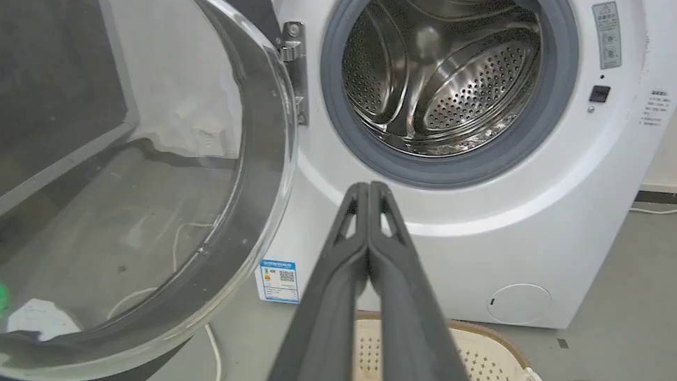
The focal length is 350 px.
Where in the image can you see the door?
[92,140]

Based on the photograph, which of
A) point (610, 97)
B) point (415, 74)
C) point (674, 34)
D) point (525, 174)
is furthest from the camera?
point (415, 74)

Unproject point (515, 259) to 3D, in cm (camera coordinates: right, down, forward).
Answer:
(29.5, 11.6, 54.6)

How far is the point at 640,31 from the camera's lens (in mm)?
348

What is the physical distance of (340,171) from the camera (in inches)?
21.21

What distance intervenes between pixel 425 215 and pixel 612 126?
11.59 inches

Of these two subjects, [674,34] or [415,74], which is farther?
[415,74]

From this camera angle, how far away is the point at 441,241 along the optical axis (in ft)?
1.811

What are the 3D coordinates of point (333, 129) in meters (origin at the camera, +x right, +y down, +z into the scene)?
(-0.008, -0.090, 0.507)

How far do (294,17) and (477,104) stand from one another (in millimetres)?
514

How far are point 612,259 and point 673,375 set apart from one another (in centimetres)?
30.5

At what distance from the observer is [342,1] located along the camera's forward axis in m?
0.413

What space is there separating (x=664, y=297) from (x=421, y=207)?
2.186 ft

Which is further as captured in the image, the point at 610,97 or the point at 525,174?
the point at 525,174

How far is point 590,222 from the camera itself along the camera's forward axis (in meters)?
0.484

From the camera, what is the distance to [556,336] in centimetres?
64.1

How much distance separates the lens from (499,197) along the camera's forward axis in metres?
0.510

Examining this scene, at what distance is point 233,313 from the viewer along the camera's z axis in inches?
28.36
